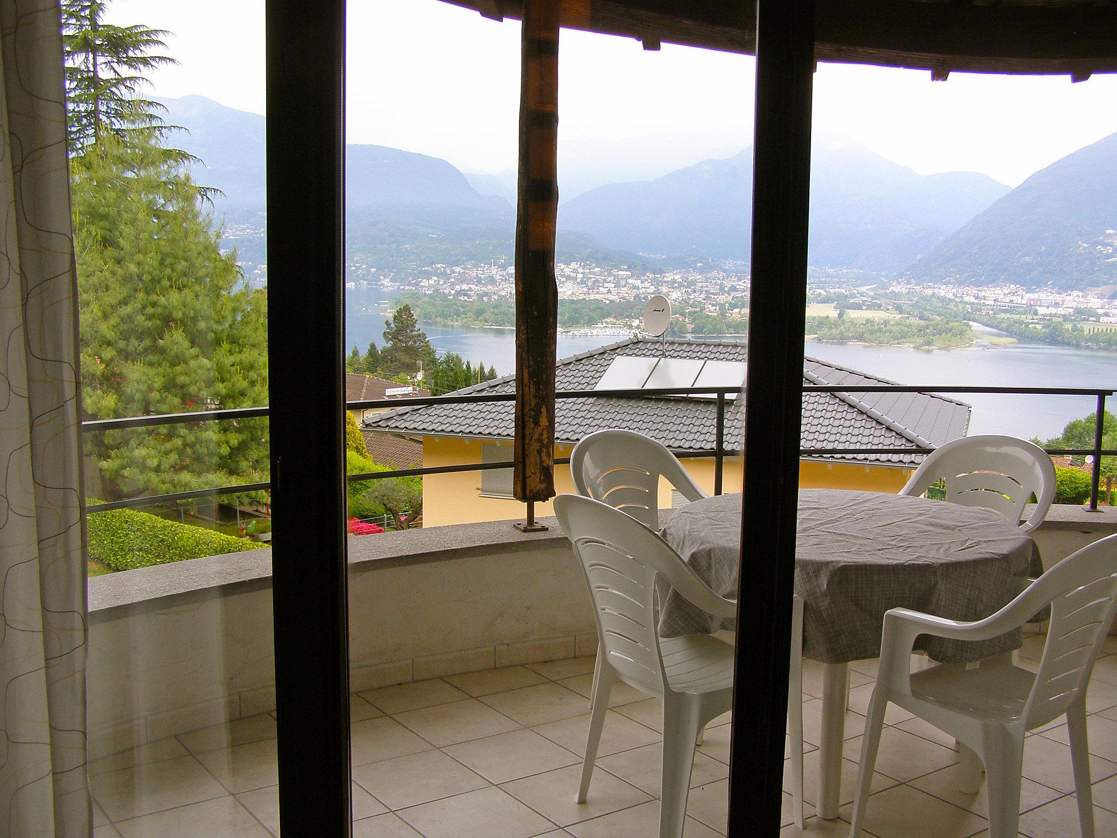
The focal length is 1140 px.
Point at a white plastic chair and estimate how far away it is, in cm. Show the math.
Pixel: (628, 478)
Edge pixels: (592, 706), (628, 431)
Size in the image = sqrt((628 - 592)^2 + (706 - 431)^2) = 277 px
Real size ≈ 89.9 cm
Depth = focal length * real size / size in the image = 1140 * 89.9 / 277 = 370.0 cm
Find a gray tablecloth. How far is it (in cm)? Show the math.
Pixel: (864, 567)
Edge pixels: (669, 543), (1038, 573)
Size in the image = sqrt((1038 - 669)^2 + (573 - 543)^2) = 370 px
Real size ≈ 101.2 cm
Depth = focal length * real size / size in the image = 1140 * 101.2 / 370 = 311.8 cm
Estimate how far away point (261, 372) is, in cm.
228.3
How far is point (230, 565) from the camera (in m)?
2.358
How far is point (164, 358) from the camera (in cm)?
234.4
